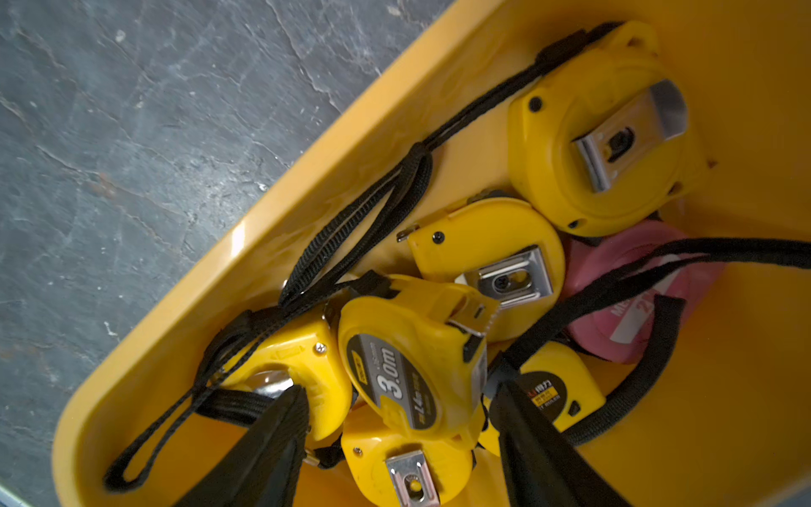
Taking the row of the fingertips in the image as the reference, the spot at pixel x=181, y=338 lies above it.
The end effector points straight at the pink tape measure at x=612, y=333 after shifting 9 centimetres right and 0 centimetres up.
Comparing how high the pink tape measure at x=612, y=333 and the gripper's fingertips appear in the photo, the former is higher.
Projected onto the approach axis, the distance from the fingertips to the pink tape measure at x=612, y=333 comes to 3 centimetres.
